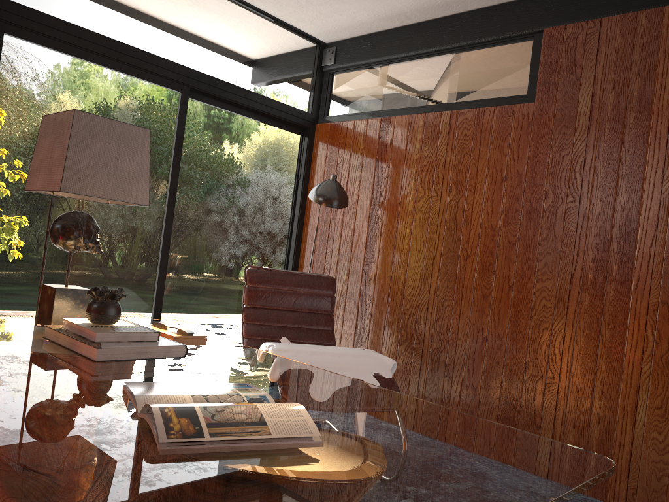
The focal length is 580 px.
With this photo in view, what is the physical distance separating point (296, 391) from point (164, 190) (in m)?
2.30

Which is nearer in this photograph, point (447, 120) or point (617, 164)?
point (617, 164)

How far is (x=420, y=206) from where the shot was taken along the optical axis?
361cm

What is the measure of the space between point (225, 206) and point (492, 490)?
3132mm

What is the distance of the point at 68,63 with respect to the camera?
301 centimetres

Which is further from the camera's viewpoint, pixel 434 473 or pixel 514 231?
pixel 514 231

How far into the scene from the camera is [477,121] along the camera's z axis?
340cm

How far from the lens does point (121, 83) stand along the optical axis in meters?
3.23

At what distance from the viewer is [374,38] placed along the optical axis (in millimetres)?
3998

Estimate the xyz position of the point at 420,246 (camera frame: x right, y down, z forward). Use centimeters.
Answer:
(53, -3, 358)

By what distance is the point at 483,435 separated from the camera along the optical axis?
1299 mm

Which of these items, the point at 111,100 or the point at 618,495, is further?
the point at 111,100

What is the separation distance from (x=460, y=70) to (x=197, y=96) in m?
1.64

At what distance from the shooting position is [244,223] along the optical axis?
3987 mm

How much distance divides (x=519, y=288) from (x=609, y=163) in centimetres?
78

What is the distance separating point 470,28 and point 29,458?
132 inches

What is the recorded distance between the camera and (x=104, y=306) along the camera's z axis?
172cm

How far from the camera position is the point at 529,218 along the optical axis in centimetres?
312

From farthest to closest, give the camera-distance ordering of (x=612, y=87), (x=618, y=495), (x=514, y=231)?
(x=514, y=231) > (x=612, y=87) > (x=618, y=495)

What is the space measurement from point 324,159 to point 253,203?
62 centimetres

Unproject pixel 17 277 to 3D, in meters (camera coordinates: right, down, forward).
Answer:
(-1.60, 0.13, 2.92)

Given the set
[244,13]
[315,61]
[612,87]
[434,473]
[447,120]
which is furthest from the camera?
[315,61]

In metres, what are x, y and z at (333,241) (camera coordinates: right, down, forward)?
(-0.01, -0.07, 4.09)
